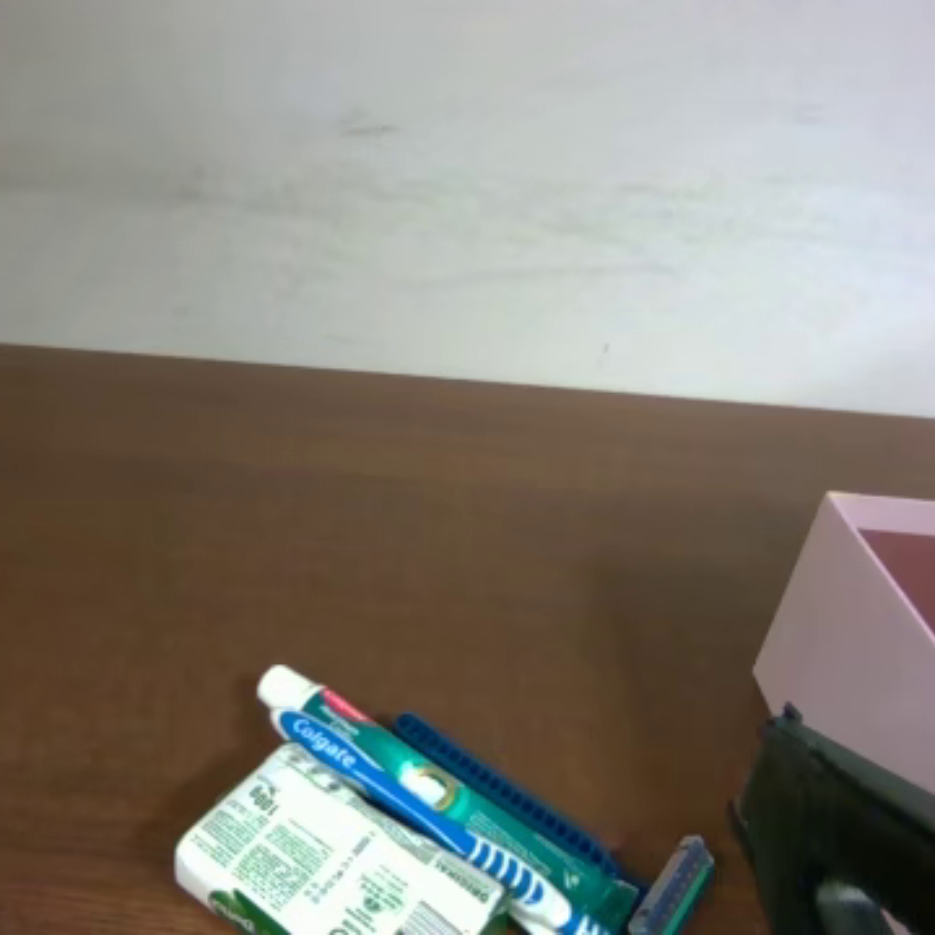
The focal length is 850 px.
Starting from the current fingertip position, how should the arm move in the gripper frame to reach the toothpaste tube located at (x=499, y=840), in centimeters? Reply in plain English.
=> To bring the fingertips to the toothpaste tube located at (x=499, y=840), the gripper must move 5.0 cm right, 15.0 cm down and 11.7 cm forward.
